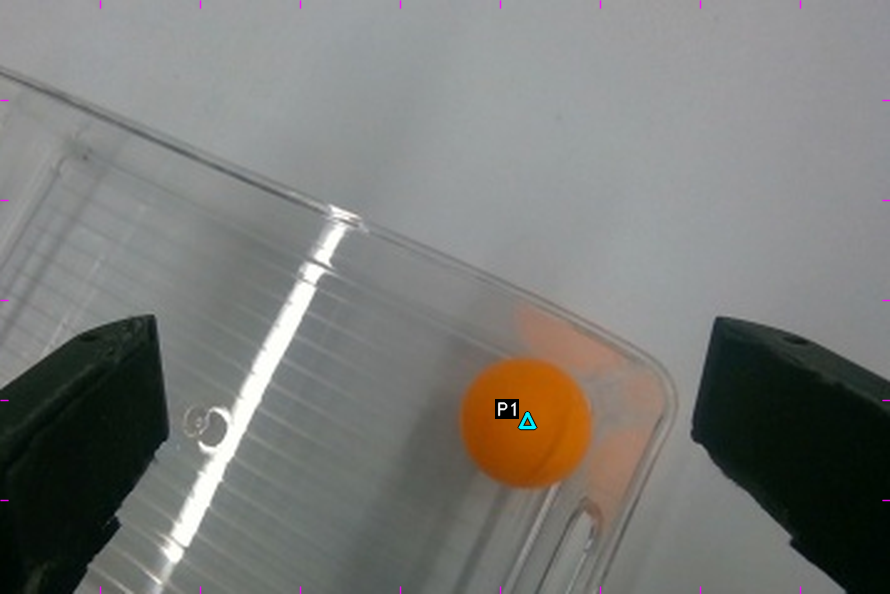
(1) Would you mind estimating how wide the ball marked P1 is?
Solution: 0.039 meters
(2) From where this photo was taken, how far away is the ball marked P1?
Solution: 0.157 meters
